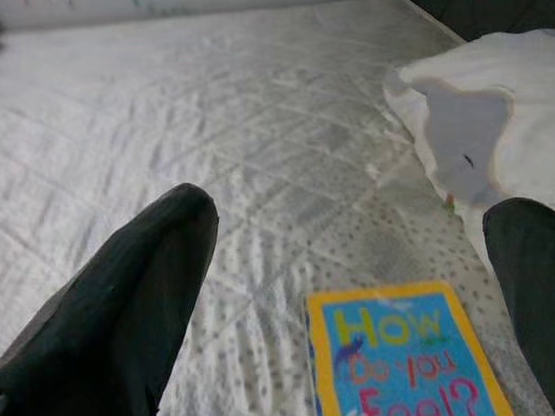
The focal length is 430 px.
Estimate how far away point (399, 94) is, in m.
0.696
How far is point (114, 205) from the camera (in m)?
0.615
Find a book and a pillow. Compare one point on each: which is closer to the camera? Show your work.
Book: pixel (401, 369), depth ≈ 40.2 cm
Pillow: pixel (536, 116), depth ≈ 46.6 cm
Depths: 40.2 < 46.6
Closer to the camera: book
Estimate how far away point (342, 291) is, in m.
0.477
